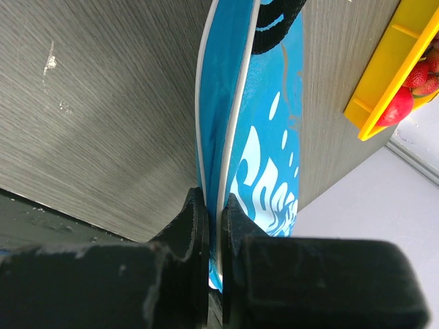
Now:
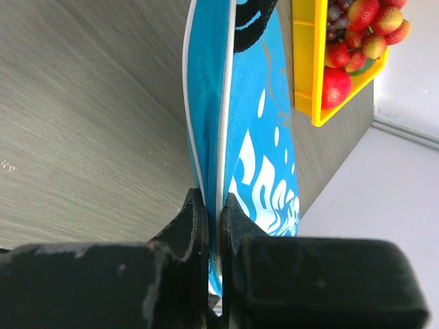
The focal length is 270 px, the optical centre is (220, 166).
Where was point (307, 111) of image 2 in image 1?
[357, 122]
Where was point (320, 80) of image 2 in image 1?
[392, 96]
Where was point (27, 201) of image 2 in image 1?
[70, 155]
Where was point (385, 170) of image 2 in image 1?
[385, 191]
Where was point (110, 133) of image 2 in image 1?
[181, 99]
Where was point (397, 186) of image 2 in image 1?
[391, 210]
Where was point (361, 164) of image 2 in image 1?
[364, 180]
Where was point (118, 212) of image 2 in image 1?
[153, 184]
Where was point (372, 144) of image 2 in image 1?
[379, 162]
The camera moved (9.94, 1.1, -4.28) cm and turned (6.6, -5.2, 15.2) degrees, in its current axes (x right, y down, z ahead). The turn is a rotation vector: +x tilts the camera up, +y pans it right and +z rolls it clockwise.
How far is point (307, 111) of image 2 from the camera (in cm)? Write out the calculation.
In image 1: (357, 122)
Lens distortion: small
Without the rotation = (357, 122) rotated by (-6.6, 5.2, -15.2) degrees = (373, 113)
Disparity in x = 373 - 307 = 66 px
Pixels from centre = 373 - 220 = 153 px
Depth = (focal length * move right - pixels from centre * move ahead) / disparity = (270 * 9.94 - 153 * (-4.28)) / 66 = (2683.8 - (-654.84)) / 66 = 3338.64 / 66 = 50.6 cm
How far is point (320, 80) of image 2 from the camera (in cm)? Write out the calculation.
In image 1: (392, 96)
Lens distortion: small
Without the rotation = (392, 96) rotated by (-6.6, 5.2, -15.2) degrees = (400, 78)
Disparity in x = 400 - 320 = 80 px
Pixels from centre = 400 - 220 = 180 px
Depth = (focal length * move right - pixels from centre * move ahead) / disparity = (270 * 9.94 - 180 * (-4.28)) / 80 = (2683.8 - (-770.4)) / 80 = 3454.2 / 80 = 43.2 cm
